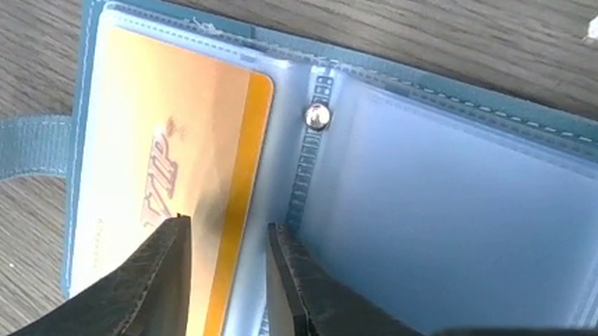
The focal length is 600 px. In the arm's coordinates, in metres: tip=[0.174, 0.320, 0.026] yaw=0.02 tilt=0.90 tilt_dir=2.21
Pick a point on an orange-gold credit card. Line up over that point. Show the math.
Orange-gold credit card: pixel (170, 168)
Spot straight below the gripper: (226, 236)
Offset right in the picture ~ -0.018 m
Offset up in the picture ~ 0.015 m
Picture right, in the arm's axes = (cos(yaw), sin(yaw)) = (cos(0.02), sin(0.02)) = (1.000, 0.020)
Picture up, in the arm's axes = (-sin(yaw), cos(yaw)) = (-0.020, 1.000)
Move = offset right * picture right + offset up * picture up = -0.018 * (1.000, 0.020) + 0.015 * (-0.020, 1.000) = (-0.018, 0.015) m
Target = tip + move = (0.174, 0.320) + (-0.018, 0.015) = (0.156, 0.335) m
Distance to move = sqrt((-0.018)**2 + 0.015**2) = 0.023 m
Lined up before moving (within 0.02 m)? 0.023 >= 0.02, so no
